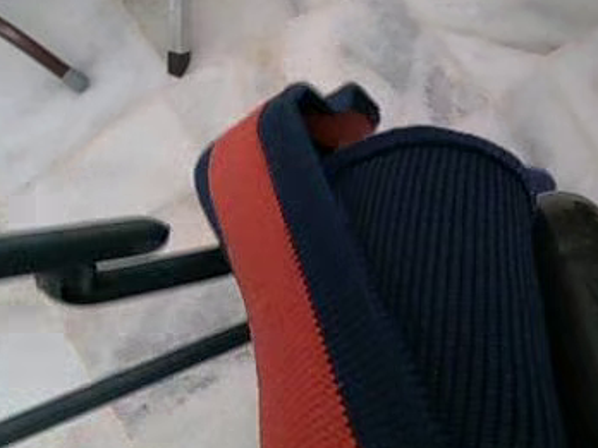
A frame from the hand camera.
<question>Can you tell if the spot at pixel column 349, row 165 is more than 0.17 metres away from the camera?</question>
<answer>No</answer>
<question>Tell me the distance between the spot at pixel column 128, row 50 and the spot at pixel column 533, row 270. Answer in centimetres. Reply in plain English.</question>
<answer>The spot at pixel column 128, row 50 and the spot at pixel column 533, row 270 sit about 93.5 centimetres from each other.</answer>
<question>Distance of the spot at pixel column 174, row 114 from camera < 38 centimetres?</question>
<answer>No</answer>
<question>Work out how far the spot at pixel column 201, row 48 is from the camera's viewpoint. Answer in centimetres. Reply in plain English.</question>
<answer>From where the picture was taken, the spot at pixel column 201, row 48 is about 93.4 centimetres away.</answer>
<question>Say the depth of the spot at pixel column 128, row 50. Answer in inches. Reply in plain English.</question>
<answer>The z-distance from the camera to the spot at pixel column 128, row 50 is 37.2 inches.</answer>
